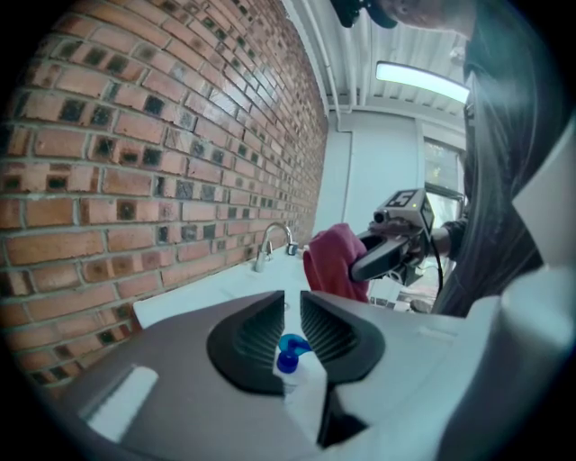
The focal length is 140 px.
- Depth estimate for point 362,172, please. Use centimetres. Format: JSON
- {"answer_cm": 166.6}
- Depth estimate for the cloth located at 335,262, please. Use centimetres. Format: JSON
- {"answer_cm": 15.7}
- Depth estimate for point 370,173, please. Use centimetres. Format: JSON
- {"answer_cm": 162.8}
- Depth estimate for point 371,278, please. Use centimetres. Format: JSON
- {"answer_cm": 15.0}
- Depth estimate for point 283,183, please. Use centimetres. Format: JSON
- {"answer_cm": 82.7}
